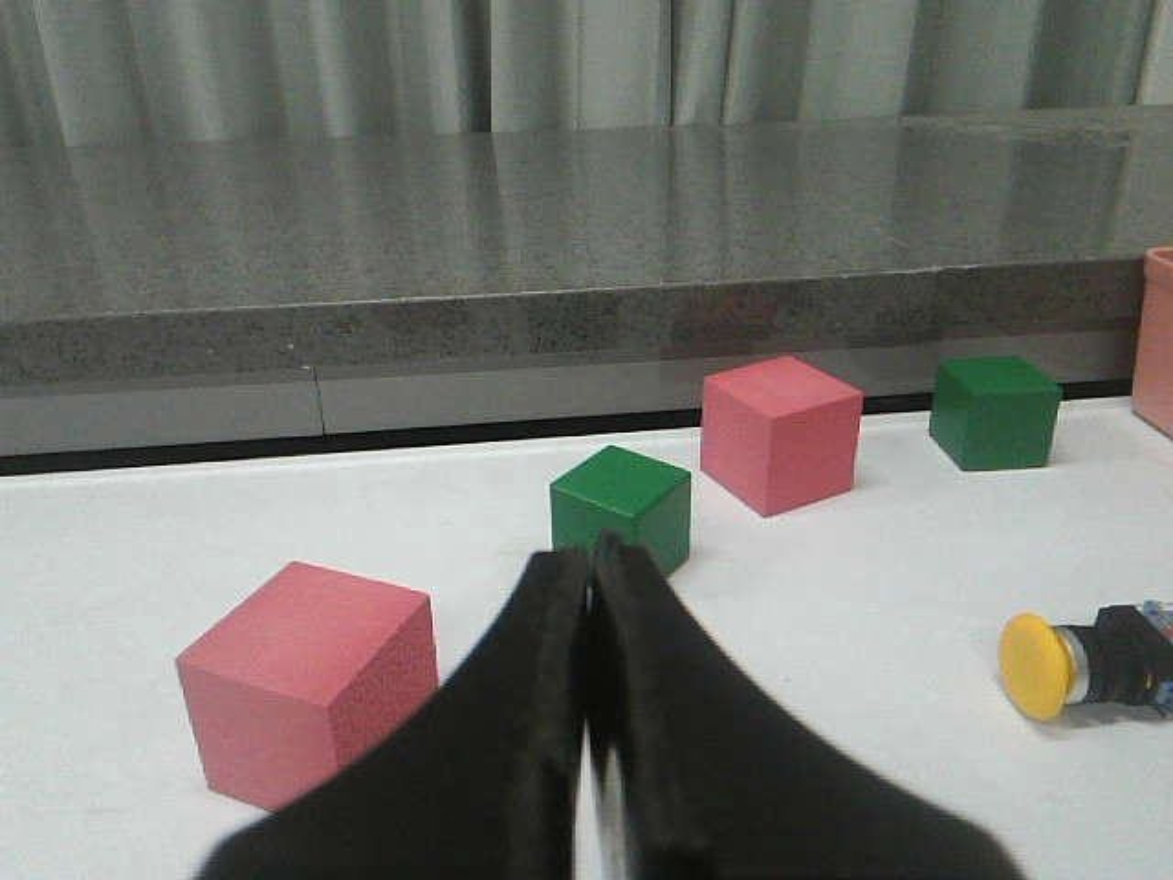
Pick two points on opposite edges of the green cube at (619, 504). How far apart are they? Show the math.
Physical span ≈ 6.7 cm
Edges: (551, 489), (690, 521)
Apparent span = √((690 − 551)² + (521 − 489)²) = 143 px
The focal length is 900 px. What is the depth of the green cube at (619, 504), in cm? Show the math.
Depth = focal length × physical span ÷ apparent span = 900 × 6.7 ÷ 143 = 42.2 cm
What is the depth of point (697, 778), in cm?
6.3
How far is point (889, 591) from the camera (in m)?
0.41
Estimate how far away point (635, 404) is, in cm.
55.4
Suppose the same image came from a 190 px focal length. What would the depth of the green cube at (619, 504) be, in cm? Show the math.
Depth = focal length × physical span ÷ apparent span = 190 × 6.7 ÷ 143 = 8.9 cm
